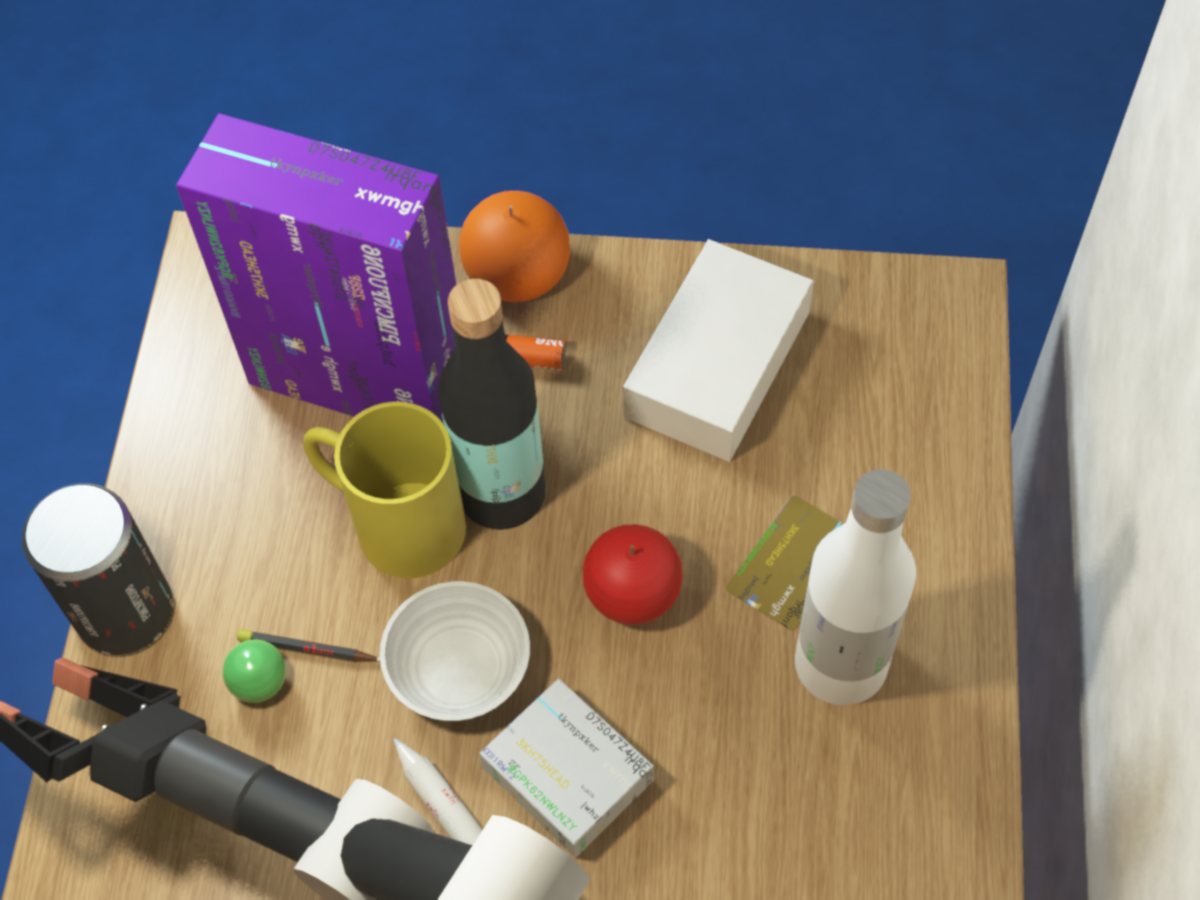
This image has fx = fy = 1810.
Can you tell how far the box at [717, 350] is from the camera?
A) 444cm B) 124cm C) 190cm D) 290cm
B
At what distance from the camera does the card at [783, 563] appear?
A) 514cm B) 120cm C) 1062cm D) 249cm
B
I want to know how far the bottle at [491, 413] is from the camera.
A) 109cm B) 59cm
A
